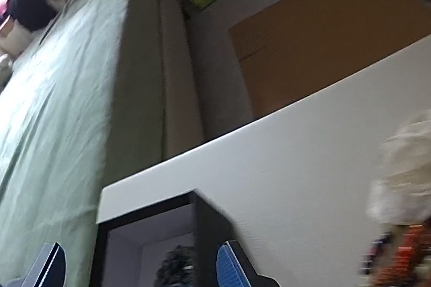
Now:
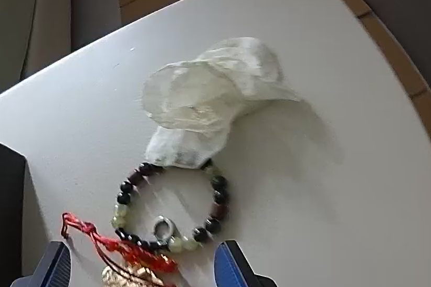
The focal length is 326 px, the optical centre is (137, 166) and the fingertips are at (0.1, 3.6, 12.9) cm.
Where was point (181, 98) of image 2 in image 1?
[400, 166]
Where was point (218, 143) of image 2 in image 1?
out of view
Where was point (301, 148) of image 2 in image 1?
out of view
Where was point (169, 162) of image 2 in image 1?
[396, 222]
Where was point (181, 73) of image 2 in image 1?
[404, 145]
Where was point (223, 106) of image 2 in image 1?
[428, 172]
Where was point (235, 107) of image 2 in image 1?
out of view
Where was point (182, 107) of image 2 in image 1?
[403, 174]
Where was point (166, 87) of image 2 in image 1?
[389, 157]
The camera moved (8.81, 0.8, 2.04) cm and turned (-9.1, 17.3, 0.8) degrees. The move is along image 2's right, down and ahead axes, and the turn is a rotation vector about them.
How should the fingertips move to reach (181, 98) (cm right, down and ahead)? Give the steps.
Same point in image 1: (400, 166)
Lens distortion: too large to triangulate
Estimated depth ≈ 17.1 cm
Right of the camera = (x - centre x) × depth / focal length = (181 - 137) × 17.1 / 326 = 2.3 cm
Down from the camera = (y - centre y) × depth / focal length = (98 - 166) × 17.1 / 326 = -3.6 cm
From the fingertips = (right, down, depth) - fingertips = (2.3, -3.6, 17.1) - (0.1, 3.6, 12.9) = (2.2, -7.2, 4.2) cm
If I closed now, would that point be between the fingertips? no
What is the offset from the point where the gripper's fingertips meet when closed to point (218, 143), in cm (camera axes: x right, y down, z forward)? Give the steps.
Same point in image 1: out of view, so can't triangulate
Estimated depth ≈ 16.1 cm
Right of the camera = (x - centre x) × depth / focal length = (218 - 137) × 16.1 / 326 = 4.0 cm
Down from the camera = (y - centre y) × depth / focal length = (143 - 166) × 16.1 / 326 = -1.1 cm
From the fingertips = (right, down, depth) - fingertips = (4.0, -1.1, 16.1) - (0.1, 3.6, 12.9) = (3.9, -4.7, 3.2) cm
If I closed now, would that point be between the fingertips? no
